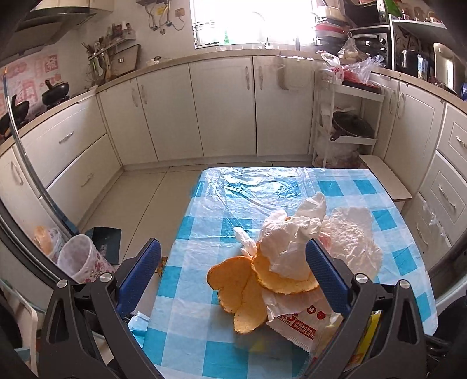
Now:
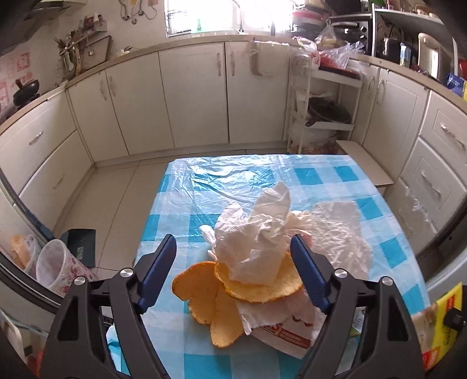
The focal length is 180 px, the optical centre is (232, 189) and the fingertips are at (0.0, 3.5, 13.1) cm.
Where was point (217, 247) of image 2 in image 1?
[263, 242]
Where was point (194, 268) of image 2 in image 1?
[229, 261]
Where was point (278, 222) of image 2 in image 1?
[314, 223]
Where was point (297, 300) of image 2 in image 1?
[317, 293]
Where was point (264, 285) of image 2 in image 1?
[293, 279]
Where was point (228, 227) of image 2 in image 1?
[273, 226]
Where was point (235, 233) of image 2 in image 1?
[279, 230]
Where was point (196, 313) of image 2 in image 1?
[224, 302]
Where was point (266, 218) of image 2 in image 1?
[305, 219]
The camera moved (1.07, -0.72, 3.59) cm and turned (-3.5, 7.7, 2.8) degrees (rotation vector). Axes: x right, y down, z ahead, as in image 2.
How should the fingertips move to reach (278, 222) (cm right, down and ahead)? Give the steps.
Same point in image 1: (314, 223)
Lens distortion: too large to triangulate
Estimated depth ≈ 15.7 cm
Right of the camera = (x - centre x) * depth / focal length = (278 - 232) * 15.7 / 180 = 4.0 cm
Down from the camera = (y - centre y) * depth / focal length = (222 - 189) * 15.7 / 180 = 2.9 cm
Offset = (right, down, depth) - fingertips = (4.0, 2.9, 15.7) - (0.0, 3.5, 13.1) = (4.0, -0.6, 2.6) cm
Between the fingers? no
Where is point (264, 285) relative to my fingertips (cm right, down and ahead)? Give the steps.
Same point in image 1: (293, 279)
Lens distortion: large, but it mostly cancels out here
Corrected for the turn = (293, 279) rotated by (3.5, -7.7, -2.8) degrees = (270, 260)
Parallax in y = 260 - 285 = -25 px
Pixels from centre = 260 - 189 = 71 px
Depth = (focal length * move down - pixels from centre * move ahead) / parallax = (180 * (-0.72) - 71 * 3.59) / (-25) = (-129.6 - 254.89) / (-25) = -384.49 / (-25) = 15.4 cm
Right of the camera ≈ 3.1 cm
Down from the camera ≈ 9.2 cm
Offset = (right, down, depth) - fingertips = (3.1, 9.2, 15.4) - (0.0, 3.5, 13.1) = (3.1, 5.7, 2.3) cm
Between the fingers? no
